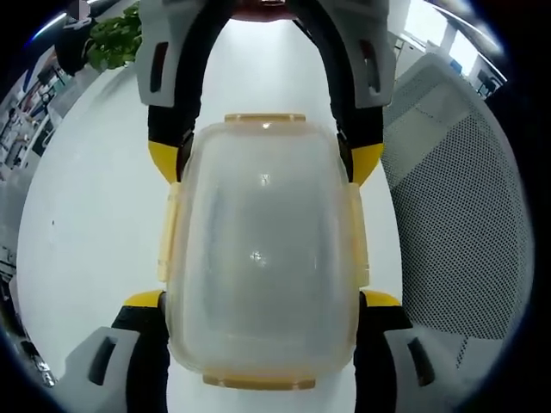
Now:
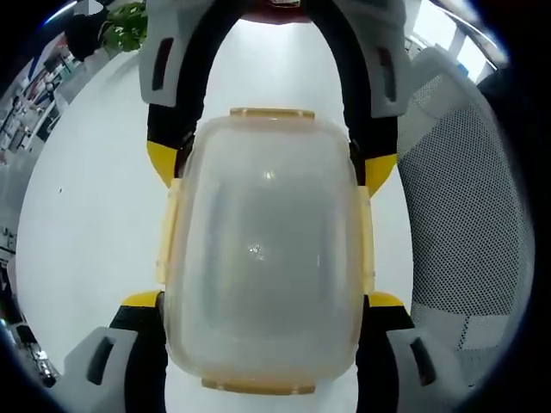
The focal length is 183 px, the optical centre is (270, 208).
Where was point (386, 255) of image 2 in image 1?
hidden
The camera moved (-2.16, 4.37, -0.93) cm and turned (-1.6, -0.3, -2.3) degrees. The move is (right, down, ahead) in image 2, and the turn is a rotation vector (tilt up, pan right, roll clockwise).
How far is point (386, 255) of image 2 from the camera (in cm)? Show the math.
In image 1: hidden, so can't triangulate
Depth ≈ 15.2 cm
